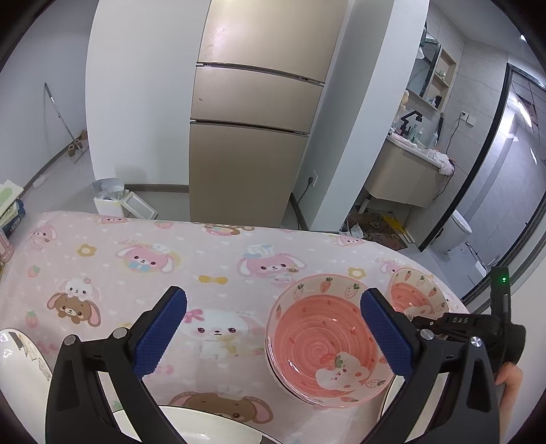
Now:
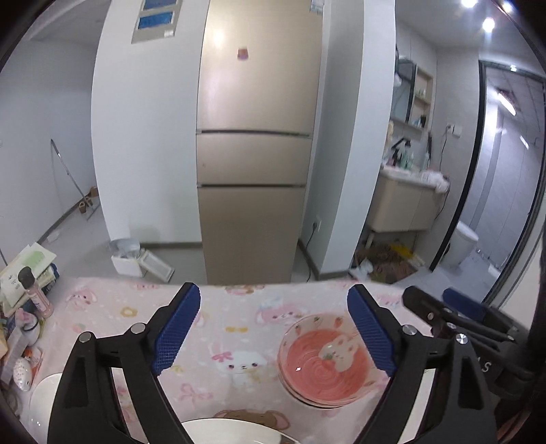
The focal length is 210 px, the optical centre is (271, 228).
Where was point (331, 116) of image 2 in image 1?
[345, 72]
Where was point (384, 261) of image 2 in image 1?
[375, 231]
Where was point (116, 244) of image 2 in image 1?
[100, 185]
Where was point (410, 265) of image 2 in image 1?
[400, 239]
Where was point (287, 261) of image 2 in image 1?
[277, 213]
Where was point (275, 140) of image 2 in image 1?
[282, 81]
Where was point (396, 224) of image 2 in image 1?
[394, 195]
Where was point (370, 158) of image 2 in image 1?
[379, 121]
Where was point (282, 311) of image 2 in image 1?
[272, 261]
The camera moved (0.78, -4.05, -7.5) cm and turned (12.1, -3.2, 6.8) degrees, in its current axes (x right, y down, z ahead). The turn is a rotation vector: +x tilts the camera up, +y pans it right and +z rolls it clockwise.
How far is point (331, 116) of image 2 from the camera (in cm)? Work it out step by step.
Same point in image 1: (345, 72)
Lens distortion: too large to triangulate
Depth by eye ≈ 114.2 cm
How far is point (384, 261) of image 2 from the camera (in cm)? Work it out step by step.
Same point in image 1: (375, 231)
Lens distortion: too large to triangulate
Depth by eye ≈ 167.1 cm
